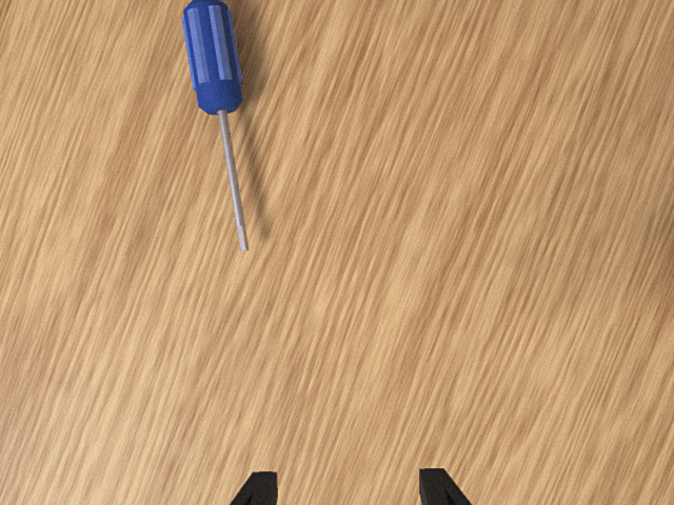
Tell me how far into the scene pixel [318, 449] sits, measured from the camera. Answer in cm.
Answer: 27.8 cm.
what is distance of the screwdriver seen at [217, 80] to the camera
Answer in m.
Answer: 0.262 m.
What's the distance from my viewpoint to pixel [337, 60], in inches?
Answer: 10.8 in.
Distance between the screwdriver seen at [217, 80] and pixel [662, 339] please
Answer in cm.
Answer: 19.8 cm.
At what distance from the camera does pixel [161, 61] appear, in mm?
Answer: 283 mm.
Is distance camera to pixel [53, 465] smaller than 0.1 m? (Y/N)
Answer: N.
